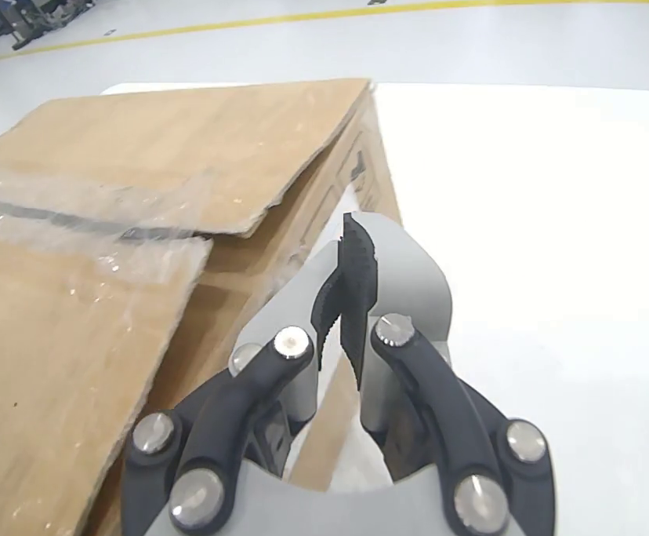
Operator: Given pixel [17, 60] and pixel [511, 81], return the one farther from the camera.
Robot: pixel [17, 60]
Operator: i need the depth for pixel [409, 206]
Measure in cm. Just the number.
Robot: 34.4
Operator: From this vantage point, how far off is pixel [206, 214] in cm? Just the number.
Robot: 15.0
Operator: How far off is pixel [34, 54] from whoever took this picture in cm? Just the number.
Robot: 352.8
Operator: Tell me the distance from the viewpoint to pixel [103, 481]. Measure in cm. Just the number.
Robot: 11.0
